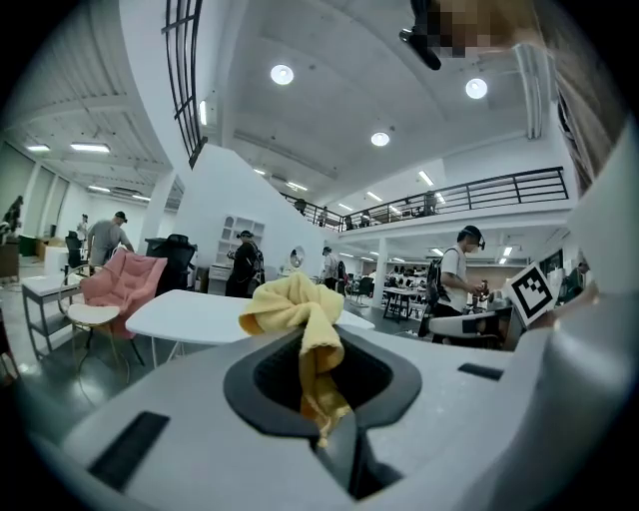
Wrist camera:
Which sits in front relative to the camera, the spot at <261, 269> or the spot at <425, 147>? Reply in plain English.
Pretty sure it's the spot at <261, 269>.

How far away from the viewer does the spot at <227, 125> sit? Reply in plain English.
Looks like 3.63m.

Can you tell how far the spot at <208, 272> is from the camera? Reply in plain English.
About 2.59m.

